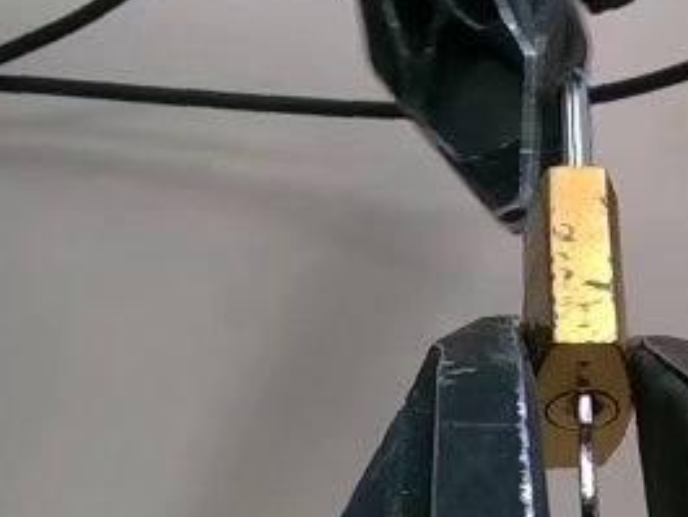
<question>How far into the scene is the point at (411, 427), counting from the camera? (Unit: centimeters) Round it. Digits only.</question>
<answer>8</answer>
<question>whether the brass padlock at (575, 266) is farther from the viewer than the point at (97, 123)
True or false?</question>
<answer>False</answer>
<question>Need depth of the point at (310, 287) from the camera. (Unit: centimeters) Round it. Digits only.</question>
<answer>31</answer>
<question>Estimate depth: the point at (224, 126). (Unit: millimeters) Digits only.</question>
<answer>339</answer>
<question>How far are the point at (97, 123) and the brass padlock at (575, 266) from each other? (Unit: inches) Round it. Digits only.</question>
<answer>10</answer>
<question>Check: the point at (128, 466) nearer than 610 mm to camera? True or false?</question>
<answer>True</answer>
